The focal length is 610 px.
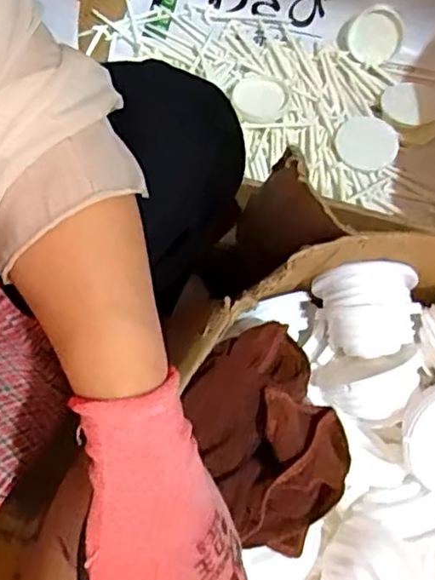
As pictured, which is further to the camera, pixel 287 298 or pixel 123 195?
pixel 287 298

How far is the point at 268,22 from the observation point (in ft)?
2.96

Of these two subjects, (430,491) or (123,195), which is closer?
(123,195)

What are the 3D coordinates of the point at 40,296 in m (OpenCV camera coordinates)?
(-0.085, 0.003, 0.293)

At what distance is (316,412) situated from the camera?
40.3cm

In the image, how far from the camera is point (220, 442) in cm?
38.2

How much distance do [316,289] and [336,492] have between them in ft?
0.47

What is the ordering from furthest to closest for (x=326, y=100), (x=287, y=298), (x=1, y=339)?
(x=326, y=100) → (x=287, y=298) → (x=1, y=339)

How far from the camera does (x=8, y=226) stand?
0.28 metres

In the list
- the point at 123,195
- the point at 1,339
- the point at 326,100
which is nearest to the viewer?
the point at 123,195

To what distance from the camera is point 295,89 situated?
86.1 centimetres

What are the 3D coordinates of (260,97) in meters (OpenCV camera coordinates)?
(0.060, -0.274, 0.850)

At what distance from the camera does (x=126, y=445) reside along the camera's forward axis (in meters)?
0.27

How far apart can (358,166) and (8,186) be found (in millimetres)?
650

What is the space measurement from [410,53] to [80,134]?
30.11 inches

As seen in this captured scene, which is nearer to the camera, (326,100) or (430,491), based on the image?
(430,491)

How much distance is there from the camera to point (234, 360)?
39.7cm

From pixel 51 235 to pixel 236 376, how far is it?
0.527 ft

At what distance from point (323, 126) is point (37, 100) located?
0.63 meters

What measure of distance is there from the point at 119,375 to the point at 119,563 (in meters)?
0.07

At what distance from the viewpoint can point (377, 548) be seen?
1.366ft

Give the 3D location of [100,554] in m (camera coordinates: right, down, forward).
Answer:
(-0.048, 0.107, 0.265)

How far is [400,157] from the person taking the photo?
2.810ft
